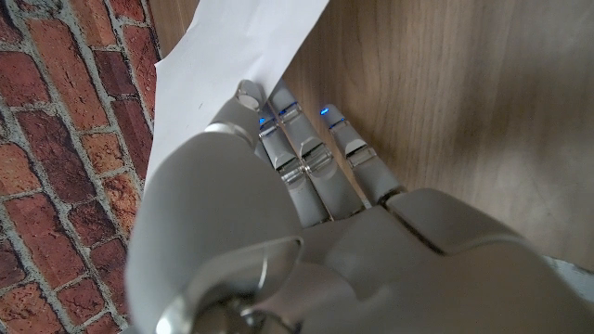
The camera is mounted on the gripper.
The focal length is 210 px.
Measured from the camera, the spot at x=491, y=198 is 14.0 centimeters away.
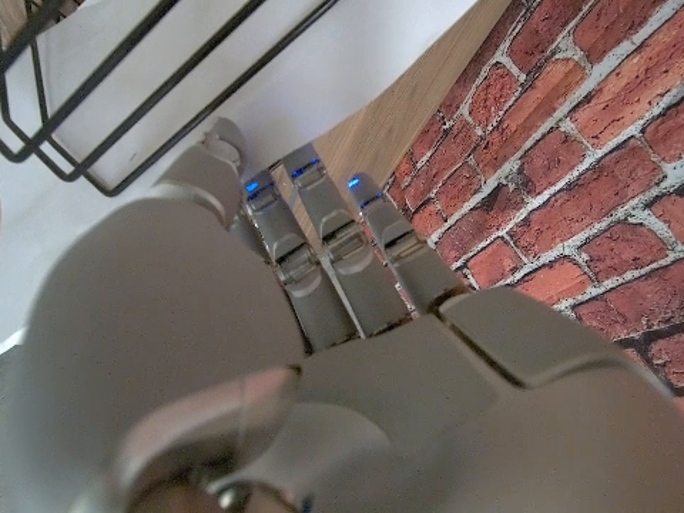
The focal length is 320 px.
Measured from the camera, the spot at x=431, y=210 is 67.9 centimeters away.
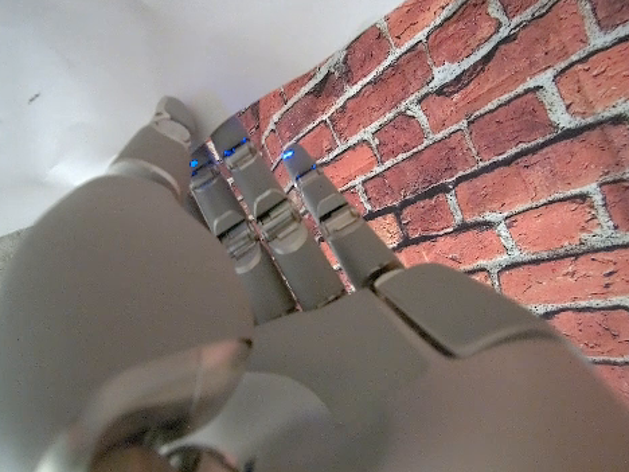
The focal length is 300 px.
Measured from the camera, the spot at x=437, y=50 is 48.8 centimeters away.
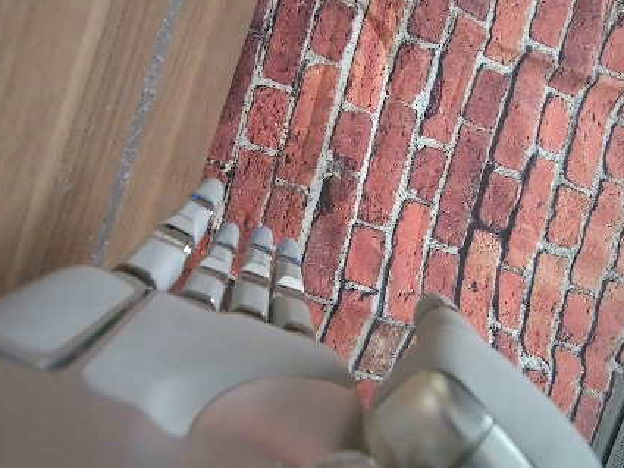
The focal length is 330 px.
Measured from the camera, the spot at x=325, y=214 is 52.4 centimeters away.
